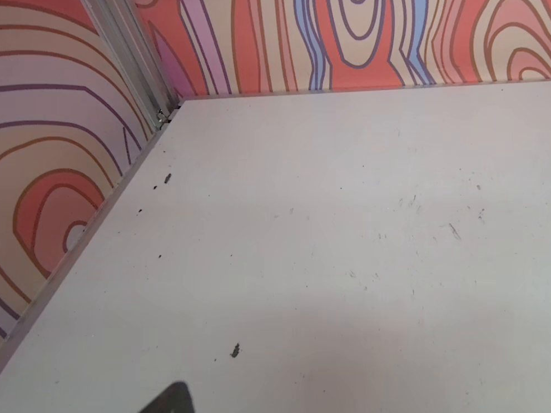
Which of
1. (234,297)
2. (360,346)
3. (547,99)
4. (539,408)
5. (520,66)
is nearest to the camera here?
(539,408)

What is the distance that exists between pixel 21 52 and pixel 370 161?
1.044 feet

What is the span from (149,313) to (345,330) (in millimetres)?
140

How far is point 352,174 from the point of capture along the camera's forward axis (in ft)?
1.116

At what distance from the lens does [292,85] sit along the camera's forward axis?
48.9cm

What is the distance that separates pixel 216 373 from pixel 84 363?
3.56 inches

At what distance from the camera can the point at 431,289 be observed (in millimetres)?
241

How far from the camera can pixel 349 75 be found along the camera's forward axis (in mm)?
460

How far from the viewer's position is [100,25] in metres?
0.462

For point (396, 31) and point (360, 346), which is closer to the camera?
point (360, 346)

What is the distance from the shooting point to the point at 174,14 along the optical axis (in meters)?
0.473

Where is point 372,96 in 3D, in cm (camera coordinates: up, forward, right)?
(11.9, 41.5, 11.3)

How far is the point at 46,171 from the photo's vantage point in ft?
1.328

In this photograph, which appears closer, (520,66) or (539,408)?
(539,408)

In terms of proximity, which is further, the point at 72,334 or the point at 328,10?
the point at 328,10

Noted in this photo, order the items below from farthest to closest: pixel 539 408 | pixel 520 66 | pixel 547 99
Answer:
1. pixel 520 66
2. pixel 547 99
3. pixel 539 408

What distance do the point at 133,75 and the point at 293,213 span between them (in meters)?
0.289

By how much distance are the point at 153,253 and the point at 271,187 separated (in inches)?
4.22

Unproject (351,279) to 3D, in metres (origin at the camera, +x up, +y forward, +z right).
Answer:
(-0.049, 0.266, 0.056)

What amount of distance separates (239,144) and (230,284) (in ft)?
0.542

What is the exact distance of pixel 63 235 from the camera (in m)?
0.415

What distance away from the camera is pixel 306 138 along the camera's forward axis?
39.3cm

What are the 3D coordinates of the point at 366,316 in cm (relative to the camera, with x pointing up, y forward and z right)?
(-6.9, 24.4, 6.1)
